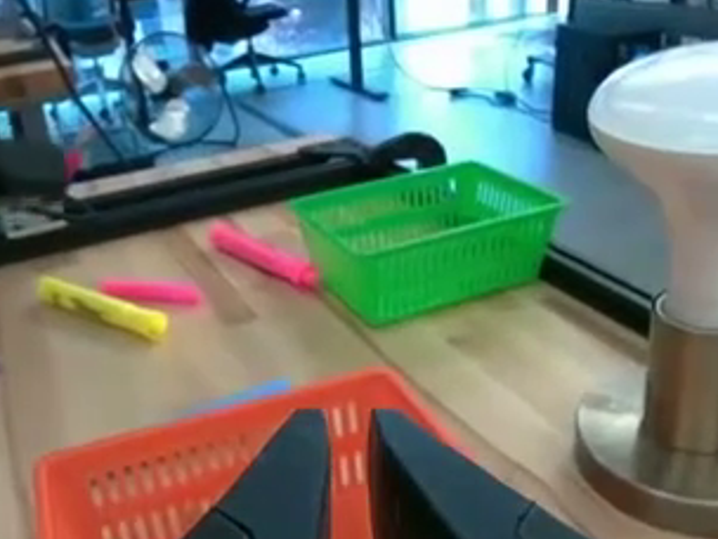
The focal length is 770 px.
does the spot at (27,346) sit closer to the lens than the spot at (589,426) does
No.
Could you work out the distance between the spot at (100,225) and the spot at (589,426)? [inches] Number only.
17.5
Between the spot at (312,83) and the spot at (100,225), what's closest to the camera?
spot at (100,225)
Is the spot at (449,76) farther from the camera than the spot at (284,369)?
Yes.
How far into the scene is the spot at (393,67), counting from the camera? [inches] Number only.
195.0
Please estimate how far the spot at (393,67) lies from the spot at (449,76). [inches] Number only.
16.0
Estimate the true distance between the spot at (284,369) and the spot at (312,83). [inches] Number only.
183.1
